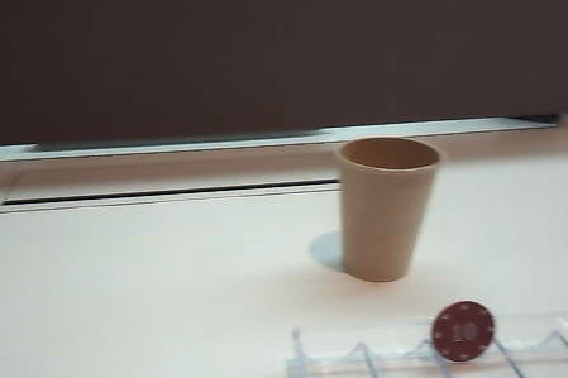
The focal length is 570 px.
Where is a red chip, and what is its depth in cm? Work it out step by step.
Position in the image: (462, 334)
Edges: (432, 331), (493, 331)
Apparent size = 493 - 432 = 61 px
Physical size: about 3.8 cm
Distance = focal length * physical size / apparent size = 570 * 3.8 / 61 = 35.5 cm
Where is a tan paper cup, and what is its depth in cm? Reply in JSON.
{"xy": [386, 171], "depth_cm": 38.2}
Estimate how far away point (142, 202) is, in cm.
57.6
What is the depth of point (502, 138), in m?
0.720
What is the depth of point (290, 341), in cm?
36.9
